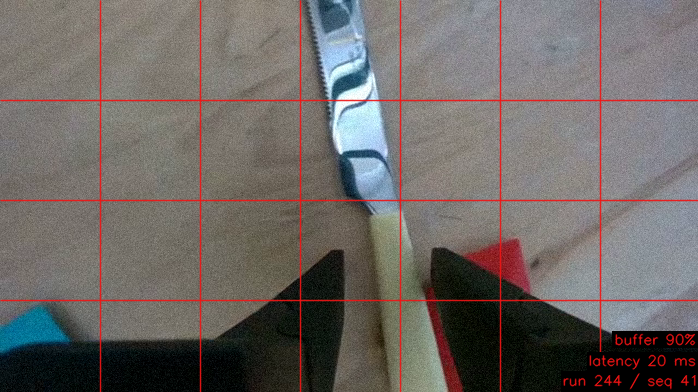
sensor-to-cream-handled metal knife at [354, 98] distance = 10.8 cm
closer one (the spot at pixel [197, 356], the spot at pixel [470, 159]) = the spot at pixel [197, 356]
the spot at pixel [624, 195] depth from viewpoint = 13.6 cm
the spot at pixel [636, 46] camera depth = 13.2 cm
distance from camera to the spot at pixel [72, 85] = 9.4 cm
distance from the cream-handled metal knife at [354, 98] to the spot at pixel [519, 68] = 6.1 cm
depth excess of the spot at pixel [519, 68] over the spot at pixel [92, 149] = 2.6 cm
